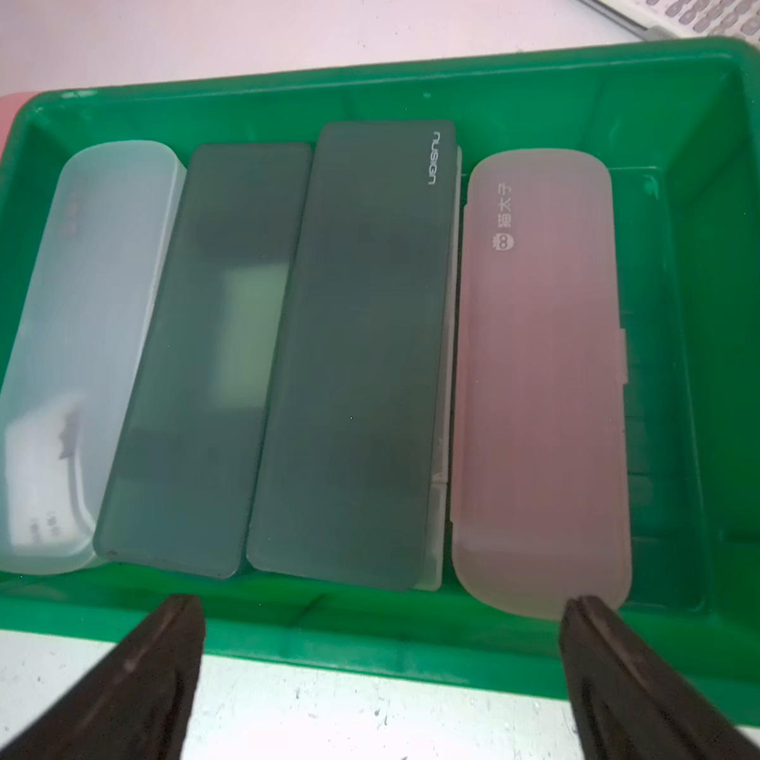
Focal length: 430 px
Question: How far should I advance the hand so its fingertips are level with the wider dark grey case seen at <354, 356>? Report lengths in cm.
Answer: Around 11.5cm to go.

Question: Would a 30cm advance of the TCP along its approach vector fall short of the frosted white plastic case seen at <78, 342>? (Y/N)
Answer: N

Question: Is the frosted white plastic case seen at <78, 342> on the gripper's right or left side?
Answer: Looks like left.

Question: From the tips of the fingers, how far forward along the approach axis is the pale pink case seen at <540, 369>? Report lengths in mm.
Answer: About 125mm.

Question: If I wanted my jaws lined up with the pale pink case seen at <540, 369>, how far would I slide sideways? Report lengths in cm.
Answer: From here, 6.9cm right.

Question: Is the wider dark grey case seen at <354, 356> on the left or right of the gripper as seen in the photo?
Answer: Pretty sure it's left.

